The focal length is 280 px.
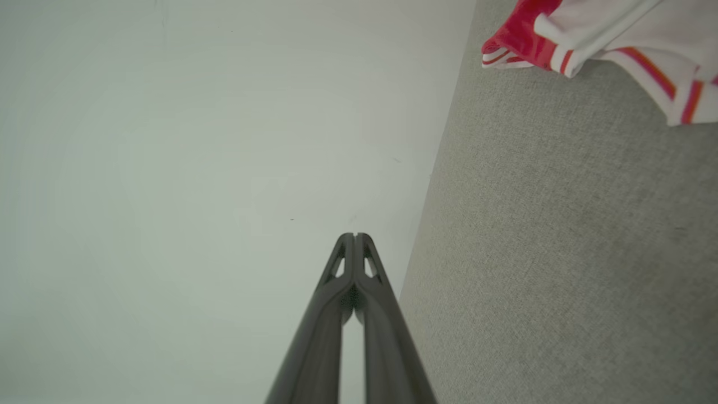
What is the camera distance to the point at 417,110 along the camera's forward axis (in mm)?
596

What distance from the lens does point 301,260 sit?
0.778 meters

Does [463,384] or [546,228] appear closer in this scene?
[546,228]

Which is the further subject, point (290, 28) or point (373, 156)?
point (373, 156)

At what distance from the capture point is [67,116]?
580mm

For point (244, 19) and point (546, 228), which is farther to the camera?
point (244, 19)

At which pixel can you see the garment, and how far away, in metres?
(594,33), 0.117 metres

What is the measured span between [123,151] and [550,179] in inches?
32.21

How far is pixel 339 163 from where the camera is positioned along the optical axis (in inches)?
25.54

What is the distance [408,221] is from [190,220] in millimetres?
573

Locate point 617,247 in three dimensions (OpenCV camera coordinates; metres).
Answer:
(0.122, 0.011, 0.120)

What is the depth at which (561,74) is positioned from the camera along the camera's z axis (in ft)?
0.526

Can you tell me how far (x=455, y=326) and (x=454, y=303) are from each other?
2.2cm

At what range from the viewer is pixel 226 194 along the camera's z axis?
2.233ft

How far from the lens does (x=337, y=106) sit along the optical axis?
591mm

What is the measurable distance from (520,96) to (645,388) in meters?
0.190

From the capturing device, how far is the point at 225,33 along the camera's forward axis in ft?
1.727

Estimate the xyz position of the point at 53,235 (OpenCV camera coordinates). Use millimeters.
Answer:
(-826, 30, 709)
